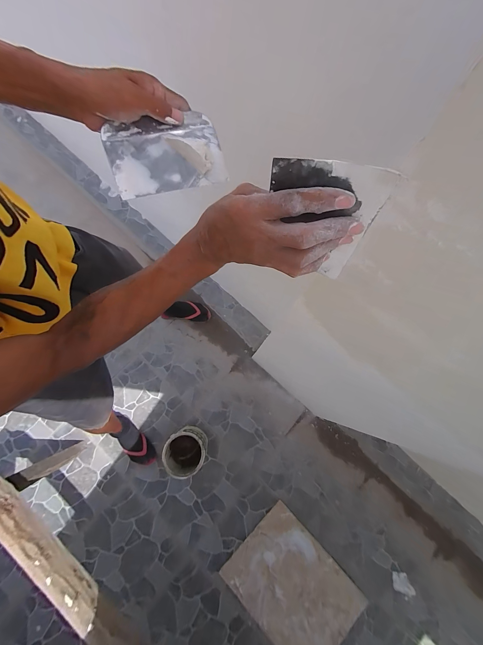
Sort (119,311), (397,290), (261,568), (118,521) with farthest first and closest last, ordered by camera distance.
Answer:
1. (118,521)
2. (261,568)
3. (119,311)
4. (397,290)

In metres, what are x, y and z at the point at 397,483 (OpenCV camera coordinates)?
(0.668, 0.691, 1.044)

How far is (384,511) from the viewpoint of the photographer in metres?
1.033

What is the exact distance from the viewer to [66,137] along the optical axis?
1390mm

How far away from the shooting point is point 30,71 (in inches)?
10.04

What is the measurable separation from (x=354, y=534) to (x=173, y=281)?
4.234ft

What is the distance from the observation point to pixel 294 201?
0.204 m

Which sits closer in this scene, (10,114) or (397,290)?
(397,290)

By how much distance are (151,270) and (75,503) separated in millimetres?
1303

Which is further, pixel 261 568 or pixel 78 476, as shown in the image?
pixel 78 476

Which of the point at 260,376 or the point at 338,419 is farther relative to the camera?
the point at 260,376

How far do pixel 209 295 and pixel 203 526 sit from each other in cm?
101.2

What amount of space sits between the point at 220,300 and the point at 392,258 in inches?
41.53

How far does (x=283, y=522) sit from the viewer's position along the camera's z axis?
1.002 m

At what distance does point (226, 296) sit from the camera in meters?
1.241

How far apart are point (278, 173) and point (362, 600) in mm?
1468

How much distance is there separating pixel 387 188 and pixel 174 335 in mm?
1133

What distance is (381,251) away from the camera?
0.223 meters

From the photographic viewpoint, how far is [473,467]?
901mm

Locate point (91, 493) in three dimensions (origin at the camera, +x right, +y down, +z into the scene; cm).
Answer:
(-65.8, 74.8, 106.5)

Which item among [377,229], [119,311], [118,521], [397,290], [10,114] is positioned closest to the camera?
[377,229]

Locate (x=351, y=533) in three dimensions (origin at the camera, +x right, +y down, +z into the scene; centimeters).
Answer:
(45.5, 87.1, 100.8)

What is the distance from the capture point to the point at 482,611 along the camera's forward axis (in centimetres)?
93.8
